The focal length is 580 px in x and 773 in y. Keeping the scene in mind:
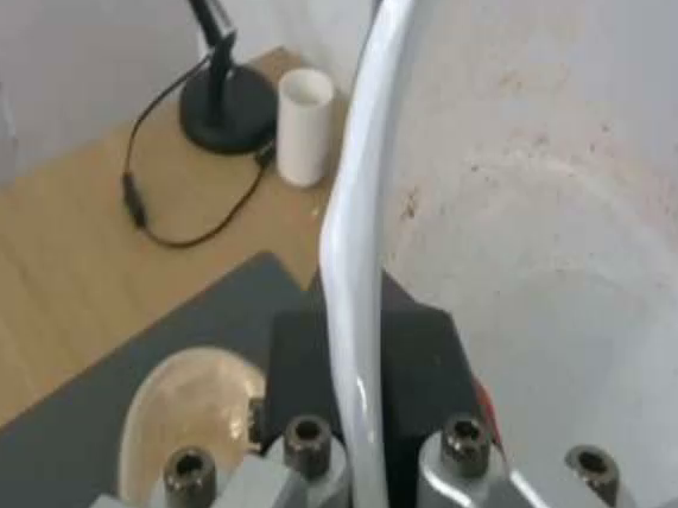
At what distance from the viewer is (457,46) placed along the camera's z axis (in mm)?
171

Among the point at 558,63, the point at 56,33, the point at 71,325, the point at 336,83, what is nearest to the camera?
the point at 558,63

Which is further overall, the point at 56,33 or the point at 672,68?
the point at 56,33

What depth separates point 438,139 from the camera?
0.590ft

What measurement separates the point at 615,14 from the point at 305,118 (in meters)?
0.554

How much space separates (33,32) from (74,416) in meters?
0.752

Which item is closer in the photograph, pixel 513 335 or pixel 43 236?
pixel 513 335

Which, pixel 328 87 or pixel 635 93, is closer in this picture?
pixel 635 93

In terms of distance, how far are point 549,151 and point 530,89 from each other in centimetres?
1.8

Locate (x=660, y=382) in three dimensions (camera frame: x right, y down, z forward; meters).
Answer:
(0.107, 0.033, 0.198)

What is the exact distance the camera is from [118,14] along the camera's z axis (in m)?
1.122

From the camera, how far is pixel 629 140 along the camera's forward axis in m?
0.195

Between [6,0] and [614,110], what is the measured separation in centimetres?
112.2

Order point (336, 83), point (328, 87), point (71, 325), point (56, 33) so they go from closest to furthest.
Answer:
point (71, 325), point (328, 87), point (336, 83), point (56, 33)

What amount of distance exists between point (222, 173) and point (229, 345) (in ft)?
0.747

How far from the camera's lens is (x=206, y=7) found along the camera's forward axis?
0.770 metres

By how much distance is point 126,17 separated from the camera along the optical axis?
113.2cm

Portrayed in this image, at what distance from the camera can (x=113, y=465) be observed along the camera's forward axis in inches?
20.56

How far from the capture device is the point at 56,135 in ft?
3.942

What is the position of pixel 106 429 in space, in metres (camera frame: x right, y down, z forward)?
(-0.228, 0.128, 0.542)

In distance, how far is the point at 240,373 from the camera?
1.706 ft

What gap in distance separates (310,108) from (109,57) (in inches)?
25.45

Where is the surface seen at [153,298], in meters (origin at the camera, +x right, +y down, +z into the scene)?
(-0.212, 0.038, 0.643)
